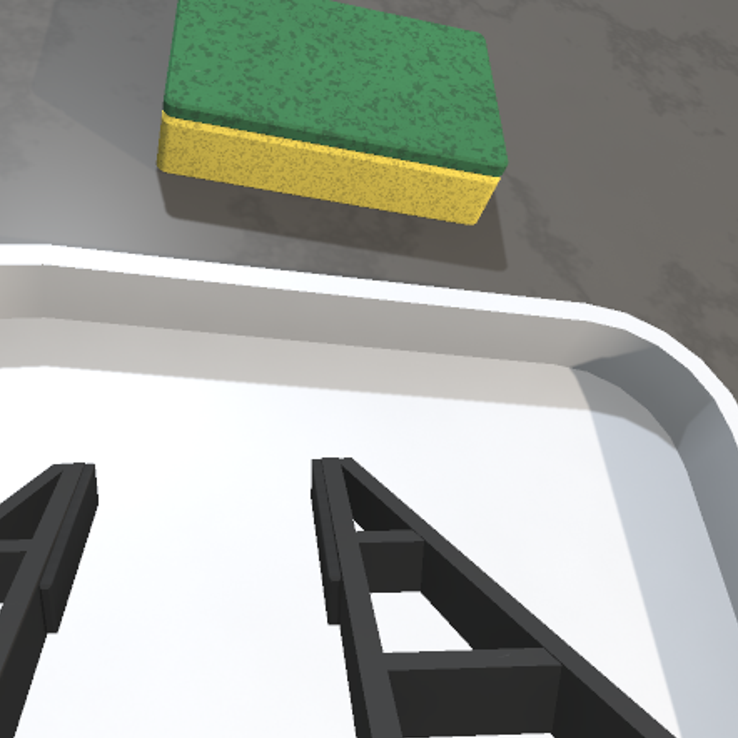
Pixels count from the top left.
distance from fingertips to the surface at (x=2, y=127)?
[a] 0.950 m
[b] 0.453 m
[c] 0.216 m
c

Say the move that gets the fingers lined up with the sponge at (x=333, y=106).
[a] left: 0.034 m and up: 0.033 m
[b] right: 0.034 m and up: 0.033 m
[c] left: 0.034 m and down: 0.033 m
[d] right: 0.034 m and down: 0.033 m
b

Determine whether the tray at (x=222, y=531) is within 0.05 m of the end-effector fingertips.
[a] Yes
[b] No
b

